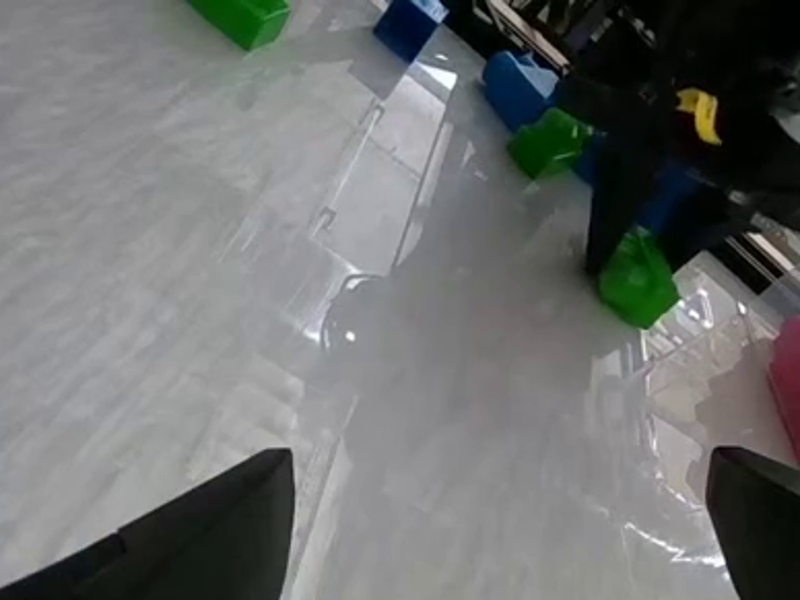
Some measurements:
Input: Which way is the blue block seen at (518, 83), left or right of the gripper jaws?
Output: right
Input: How far in the gripper's pointing direction does the green block seen at (547, 145) lie beyond the fingertips, in millimeters? Just the number.
Output: 374
Input: How much more must the gripper move forward for its fingers to be level with the blue block seen at (518, 83), in millimeters? Just the number.
Output: 417
Input: For the fingers to point straight at the green block seen at (547, 145), how much horizontal and vertical travel is needed, in millimeters? Just the number. Use signs: + is right and down.
Output: [64, -42]
Input: In the gripper's own coordinates, how far up or down is the blue block seen at (518, 83) from its approach axis, in millimeters? Just the number. Positive means down.
Output: -82
